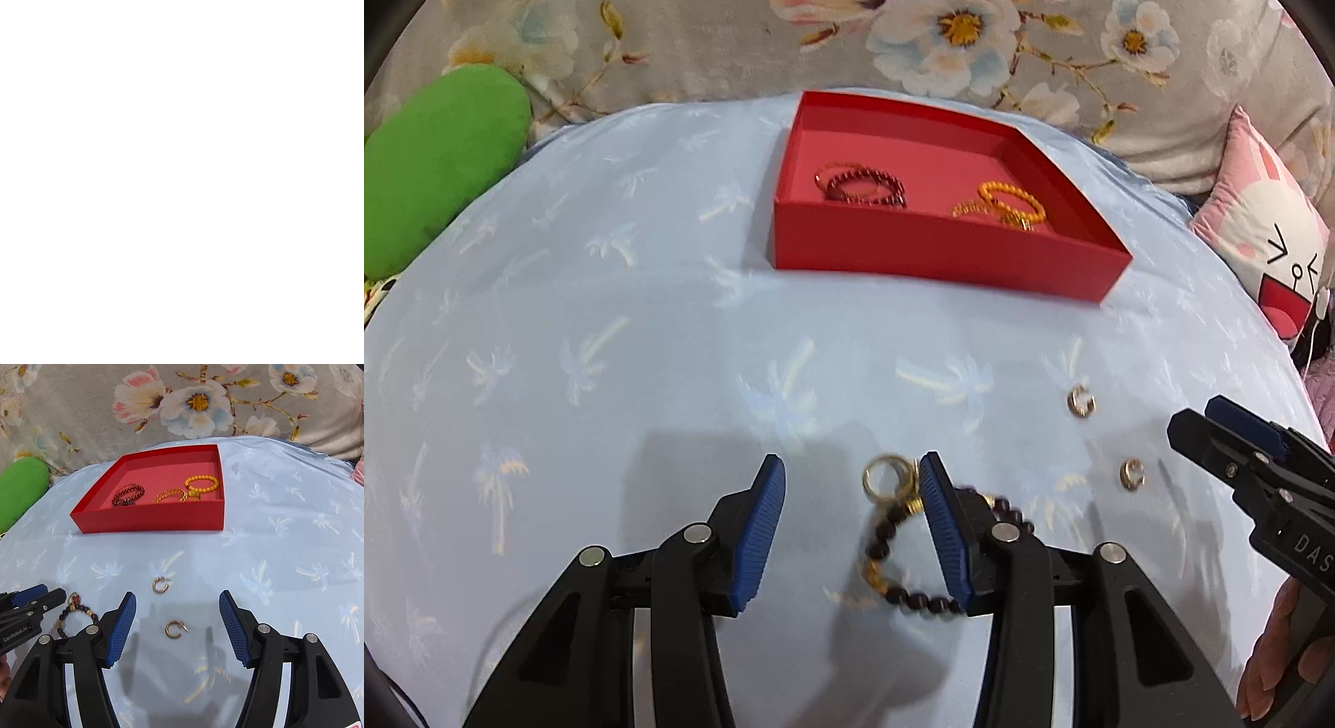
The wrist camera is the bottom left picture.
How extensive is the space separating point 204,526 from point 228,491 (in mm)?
110

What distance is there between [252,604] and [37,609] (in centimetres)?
21.0

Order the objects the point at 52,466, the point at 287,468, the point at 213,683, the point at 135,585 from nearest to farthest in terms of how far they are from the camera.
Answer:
the point at 213,683 → the point at 135,585 → the point at 287,468 → the point at 52,466

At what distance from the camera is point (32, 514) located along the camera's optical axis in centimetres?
39.6

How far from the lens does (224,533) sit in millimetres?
221

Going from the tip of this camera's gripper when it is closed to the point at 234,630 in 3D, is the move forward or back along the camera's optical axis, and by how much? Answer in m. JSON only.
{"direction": "back", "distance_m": 0.044}

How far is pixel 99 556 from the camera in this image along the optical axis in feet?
0.74

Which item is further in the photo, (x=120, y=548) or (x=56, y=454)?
(x=56, y=454)

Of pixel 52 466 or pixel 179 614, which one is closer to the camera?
pixel 179 614

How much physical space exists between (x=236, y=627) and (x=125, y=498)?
306 mm

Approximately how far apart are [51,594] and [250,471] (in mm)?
406

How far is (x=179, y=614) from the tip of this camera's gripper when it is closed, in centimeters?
4.1

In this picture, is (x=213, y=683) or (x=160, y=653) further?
(x=160, y=653)

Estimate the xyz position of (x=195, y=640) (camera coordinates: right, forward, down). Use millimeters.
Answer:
(12, 140, 85)

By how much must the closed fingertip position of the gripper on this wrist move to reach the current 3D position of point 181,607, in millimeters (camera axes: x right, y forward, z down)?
(1, 37, 19)

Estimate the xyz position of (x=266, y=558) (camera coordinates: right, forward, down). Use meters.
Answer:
(0.100, 0.187, 0.014)

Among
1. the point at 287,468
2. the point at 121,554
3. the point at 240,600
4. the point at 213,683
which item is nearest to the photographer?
the point at 213,683

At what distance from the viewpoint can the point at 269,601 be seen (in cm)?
15.3

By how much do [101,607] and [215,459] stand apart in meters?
0.38

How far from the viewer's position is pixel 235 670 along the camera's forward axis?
11.5cm

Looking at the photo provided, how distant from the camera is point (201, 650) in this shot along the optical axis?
133 millimetres

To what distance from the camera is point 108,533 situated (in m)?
0.26

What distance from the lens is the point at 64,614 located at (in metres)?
0.17

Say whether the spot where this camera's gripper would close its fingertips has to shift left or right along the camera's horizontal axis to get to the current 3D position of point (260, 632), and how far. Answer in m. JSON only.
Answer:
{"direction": "right", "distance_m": 0.040}

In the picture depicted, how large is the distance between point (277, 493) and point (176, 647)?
29.7 centimetres

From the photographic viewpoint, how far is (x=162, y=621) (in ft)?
0.52

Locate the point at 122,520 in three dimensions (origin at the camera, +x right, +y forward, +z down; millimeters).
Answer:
(-84, 235, -36)
